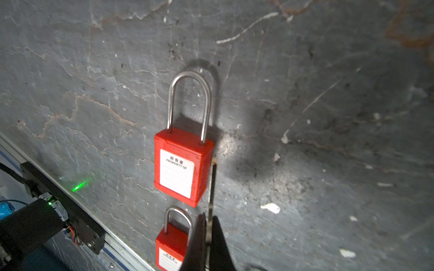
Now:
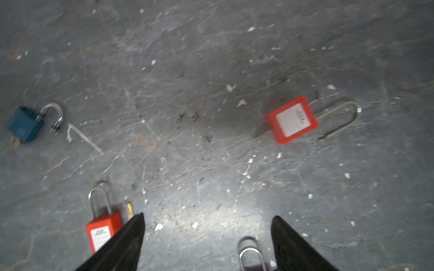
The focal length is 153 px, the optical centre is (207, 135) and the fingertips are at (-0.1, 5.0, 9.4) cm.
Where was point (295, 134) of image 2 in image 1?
out of view
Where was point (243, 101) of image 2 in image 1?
out of view
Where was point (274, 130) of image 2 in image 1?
out of view
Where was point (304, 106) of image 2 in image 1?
out of view
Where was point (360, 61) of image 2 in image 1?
out of view
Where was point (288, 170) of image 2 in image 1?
out of view
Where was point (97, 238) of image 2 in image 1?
[169, 167]
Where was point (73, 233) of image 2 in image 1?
[130, 125]
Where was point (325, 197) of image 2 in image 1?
out of view
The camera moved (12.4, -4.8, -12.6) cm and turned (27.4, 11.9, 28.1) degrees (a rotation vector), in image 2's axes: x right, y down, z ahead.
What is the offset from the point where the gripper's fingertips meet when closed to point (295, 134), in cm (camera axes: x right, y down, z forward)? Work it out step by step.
Same point in image 1: out of view, so can't triangulate
Estimated depth ~ 17.7 cm
Right of the camera = (x - centre x) * depth / focal length = (295 - 207) * 17.7 / 153 = 10.2 cm
Down from the camera = (y - centre y) * depth / focal length = (134 - 135) * 17.7 / 153 = -0.1 cm
Offset = (right, down, depth) - fingertips = (10.2, -0.1, 17.7) - (-0.1, 5.0, 9.4) = (10.3, -5.1, 8.3) cm
Between the fingers? no
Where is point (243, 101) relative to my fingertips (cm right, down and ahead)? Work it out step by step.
Same point in image 1: out of view, so can't triangulate
Estimated depth ~ 20.2 cm
Right of the camera ~ 4.7 cm
Down from the camera ~ -4.2 cm
Offset = (right, down, depth) - fingertips = (4.7, -4.2, 20.2) - (-0.1, 5.0, 9.4) = (4.8, -9.2, 10.8) cm
Between the fingers? no
